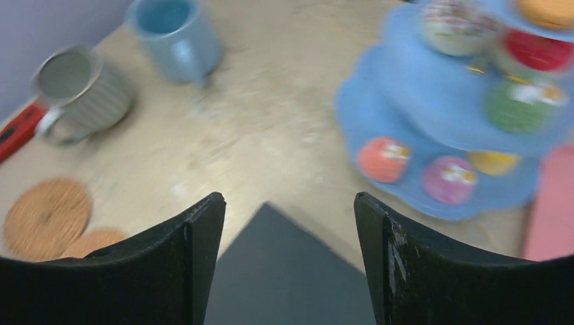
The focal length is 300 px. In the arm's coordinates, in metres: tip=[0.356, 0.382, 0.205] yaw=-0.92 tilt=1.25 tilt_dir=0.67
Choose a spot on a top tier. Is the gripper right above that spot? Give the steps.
Top tier: pixel (507, 13)
Spot straight below the gripper: (303, 236)
Error right in the image ≈ 0.132 m
Error up in the image ≈ 0.111 m
Image right, in the arm's axes = (cos(yaw), sin(yaw)) = (cos(-0.92), sin(-0.92)) = (0.606, -0.796)
Image up, in the arm's axes = (-sin(yaw), cos(yaw)) = (0.796, 0.606)
Move = error right * image right + error up * image up = 0.132 * (0.606, -0.796) + 0.111 * (0.796, 0.606) = (0.168, -0.038) m
Target = tip + move = (0.356, 0.382) + (0.168, -0.038) = (0.524, 0.344) m
Length of the move = sqrt(0.168^2 + (-0.038)^2) = 0.172 m
Lined up (within 0.02 m)? 0.172 >= 0.02, so no
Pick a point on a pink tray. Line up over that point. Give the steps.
Pink tray: pixel (549, 243)
Spot straight below the gripper: (303, 236)
Error right in the image ≈ 0.269 m
Error up in the image ≈ -0.007 m
Image right, in the arm's axes = (cos(yaw), sin(yaw)) = (cos(-0.92), sin(-0.92)) = (0.606, -0.796)
Image up, in the arm's axes = (-sin(yaw), cos(yaw)) = (0.796, 0.606)
Move = error right * image right + error up * image up = 0.269 * (0.606, -0.796) + (-0.007) * (0.796, 0.606) = (0.157, -0.218) m
Target = tip + move = (0.356, 0.382) + (0.157, -0.218) = (0.513, 0.164) m
Length of the move = sqrt(0.157^2 + (-0.218)^2) = 0.269 m
Already lined up (within 0.02 m)? 0.269 >= 0.02, so no
